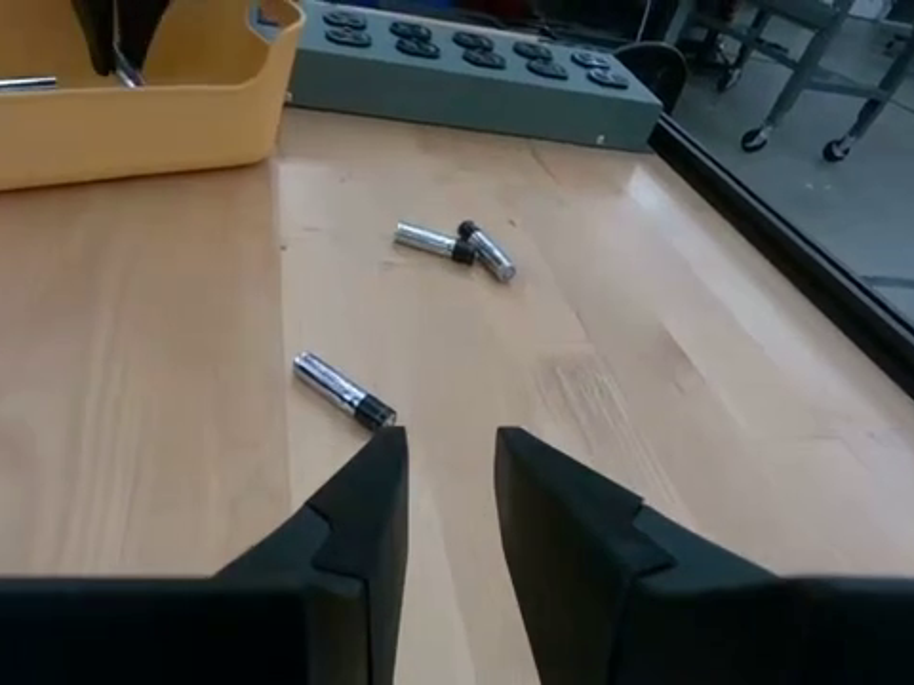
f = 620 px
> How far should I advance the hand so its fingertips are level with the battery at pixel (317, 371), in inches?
4.5 inches
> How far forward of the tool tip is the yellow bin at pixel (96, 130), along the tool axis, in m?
0.205 metres
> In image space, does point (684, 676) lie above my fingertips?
no
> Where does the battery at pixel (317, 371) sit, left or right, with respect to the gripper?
left
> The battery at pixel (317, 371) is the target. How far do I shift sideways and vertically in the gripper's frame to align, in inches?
left 1.5 inches, then down 1.3 inches
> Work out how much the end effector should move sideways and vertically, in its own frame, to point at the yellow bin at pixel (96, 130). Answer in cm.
left 14.8 centimetres, then up 4.9 centimetres
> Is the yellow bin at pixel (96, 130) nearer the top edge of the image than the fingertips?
yes
